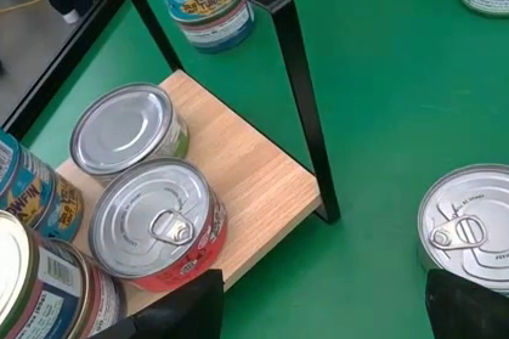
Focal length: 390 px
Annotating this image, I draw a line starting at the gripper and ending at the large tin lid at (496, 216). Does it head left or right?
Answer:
right
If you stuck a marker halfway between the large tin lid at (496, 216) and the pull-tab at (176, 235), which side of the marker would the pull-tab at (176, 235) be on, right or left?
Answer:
left
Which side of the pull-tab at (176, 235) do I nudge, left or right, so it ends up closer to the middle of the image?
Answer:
left
